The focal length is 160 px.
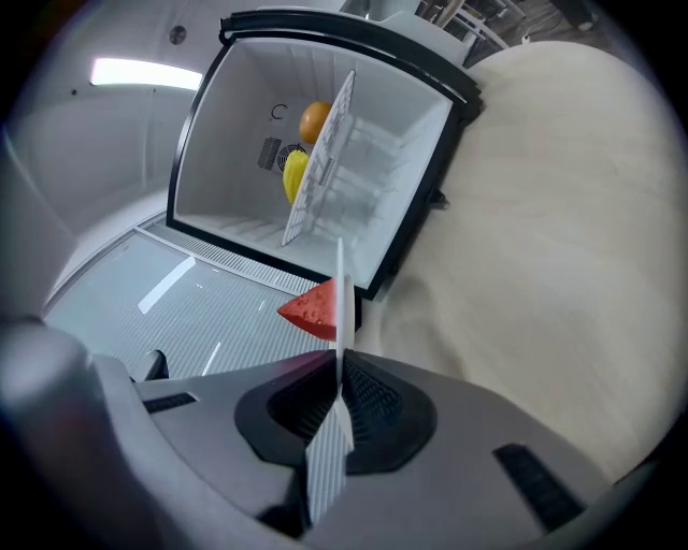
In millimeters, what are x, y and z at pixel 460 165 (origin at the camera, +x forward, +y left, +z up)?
(203, -189, 174)

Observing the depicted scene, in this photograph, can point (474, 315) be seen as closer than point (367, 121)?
Yes

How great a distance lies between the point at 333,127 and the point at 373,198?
0.699 ft

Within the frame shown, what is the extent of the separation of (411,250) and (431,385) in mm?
263

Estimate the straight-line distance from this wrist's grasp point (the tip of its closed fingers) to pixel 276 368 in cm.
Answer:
4.3

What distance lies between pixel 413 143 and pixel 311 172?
0.232 meters

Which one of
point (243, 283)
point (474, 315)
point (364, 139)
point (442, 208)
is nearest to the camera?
point (474, 315)

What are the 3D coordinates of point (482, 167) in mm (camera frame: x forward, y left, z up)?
(159, -190, 146)

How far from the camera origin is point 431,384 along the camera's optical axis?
6.1 centimetres

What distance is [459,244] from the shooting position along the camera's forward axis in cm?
18.1

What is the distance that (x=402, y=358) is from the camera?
214 millimetres

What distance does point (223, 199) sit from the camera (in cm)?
35.1

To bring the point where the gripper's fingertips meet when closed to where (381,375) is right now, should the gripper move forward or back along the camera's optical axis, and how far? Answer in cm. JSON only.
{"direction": "back", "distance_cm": 3.5}

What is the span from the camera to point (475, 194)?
0.167m

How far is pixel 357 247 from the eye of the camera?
42.8 centimetres

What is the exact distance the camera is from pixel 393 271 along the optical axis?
0.319m

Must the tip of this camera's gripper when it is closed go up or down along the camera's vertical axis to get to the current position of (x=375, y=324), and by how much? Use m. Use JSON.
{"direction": "down", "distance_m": 0.056}

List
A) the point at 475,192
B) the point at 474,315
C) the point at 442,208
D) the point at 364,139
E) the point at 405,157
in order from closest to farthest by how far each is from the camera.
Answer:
the point at 474,315 < the point at 475,192 < the point at 442,208 < the point at 405,157 < the point at 364,139

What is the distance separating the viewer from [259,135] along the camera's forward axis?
33.8 centimetres

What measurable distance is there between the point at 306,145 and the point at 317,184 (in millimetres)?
111

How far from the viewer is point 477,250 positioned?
15.1 centimetres

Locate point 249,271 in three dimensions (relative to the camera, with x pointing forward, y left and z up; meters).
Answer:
(0.928, 0.583, 0.011)

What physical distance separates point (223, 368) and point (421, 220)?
0.833 meters

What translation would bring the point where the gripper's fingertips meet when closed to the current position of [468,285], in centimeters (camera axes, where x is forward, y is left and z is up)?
(4.7, -14.3, 4.0)

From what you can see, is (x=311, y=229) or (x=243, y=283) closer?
(x=311, y=229)

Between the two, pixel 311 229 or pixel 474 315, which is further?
pixel 311 229

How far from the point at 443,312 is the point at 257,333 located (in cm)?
78.0
